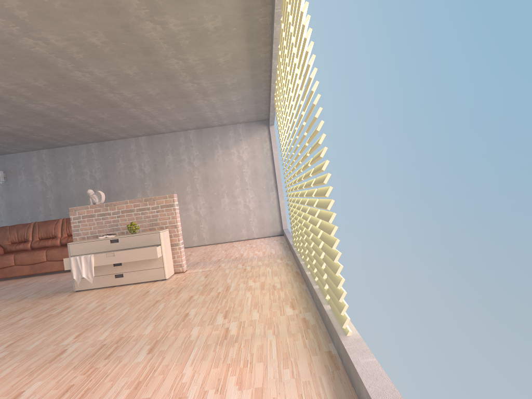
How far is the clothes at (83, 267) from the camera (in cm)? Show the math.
Opposite edges: (77, 255), (77, 285)
True size ≈ 34.7 cm
Size in the image = 285 − 255 = 30 px
Focal length ≈ 460 px
Distance = focal length × true size / size in the image = 460 × 34.7 / 30 = 532.1 cm
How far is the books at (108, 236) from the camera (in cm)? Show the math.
Opposite edges: (98, 237), (116, 235)
True size ≈ 22.9 cm
Size in the image = √((116 − 98)² + (237 − 235)²) = 18 px
Distance = focal length × true size / size in the image = 460 × 22.9 / 18 = 585.2 cm
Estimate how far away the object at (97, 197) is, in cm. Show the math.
Opposite edges: (87, 194), (104, 194)
True size ≈ 23.0 cm
Size in the image = 104 − 87 = 17 px
Distance = focal length × true size / size in the image = 460 × 23.0 / 17 = 622.4 cm
